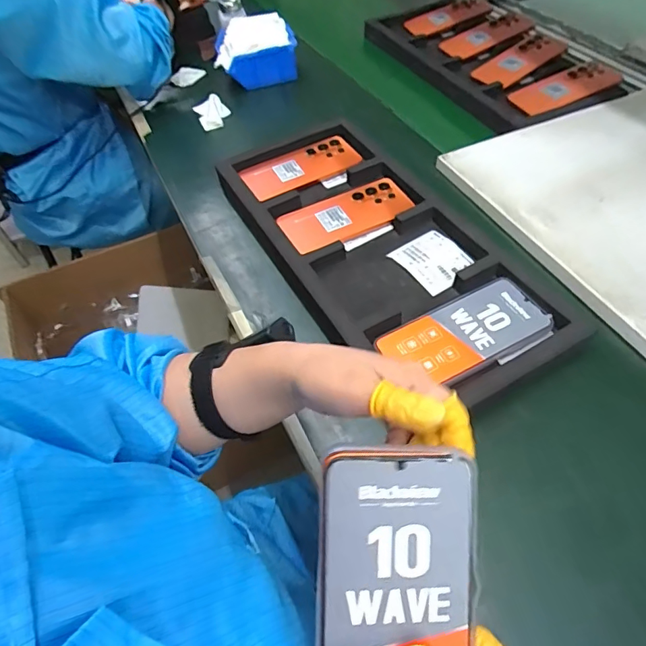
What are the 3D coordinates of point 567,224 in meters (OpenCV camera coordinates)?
(0.298, -0.120, 0.562)

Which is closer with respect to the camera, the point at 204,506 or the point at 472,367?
the point at 204,506

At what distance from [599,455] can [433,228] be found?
0.309 metres

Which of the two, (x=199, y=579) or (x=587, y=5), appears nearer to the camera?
(x=199, y=579)

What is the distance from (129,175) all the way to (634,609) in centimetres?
108.8

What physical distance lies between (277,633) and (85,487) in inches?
5.32

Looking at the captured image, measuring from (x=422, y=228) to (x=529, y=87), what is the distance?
411mm

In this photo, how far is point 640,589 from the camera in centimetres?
34.8

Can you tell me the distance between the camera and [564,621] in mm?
344

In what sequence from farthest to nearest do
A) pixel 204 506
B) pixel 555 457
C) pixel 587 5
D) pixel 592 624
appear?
pixel 587 5 → pixel 555 457 → pixel 592 624 → pixel 204 506

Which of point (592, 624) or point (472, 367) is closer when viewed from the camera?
point (592, 624)

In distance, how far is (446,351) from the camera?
1.497 ft

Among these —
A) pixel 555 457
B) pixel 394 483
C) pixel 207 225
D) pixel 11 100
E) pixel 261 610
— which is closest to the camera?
pixel 394 483

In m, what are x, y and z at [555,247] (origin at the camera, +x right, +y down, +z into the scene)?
(0.273, -0.089, 0.541)

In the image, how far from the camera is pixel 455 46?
2.952ft

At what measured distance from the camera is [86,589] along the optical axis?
7.99 inches

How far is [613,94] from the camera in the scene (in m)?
0.740

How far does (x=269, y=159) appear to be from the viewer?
676mm

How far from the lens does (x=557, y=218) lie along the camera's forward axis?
1.872 feet

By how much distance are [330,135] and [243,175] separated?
0.150 m

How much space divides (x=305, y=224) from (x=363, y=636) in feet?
1.521

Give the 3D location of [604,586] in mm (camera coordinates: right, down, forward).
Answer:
(216, 202, 353)

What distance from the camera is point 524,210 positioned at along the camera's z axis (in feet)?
1.904
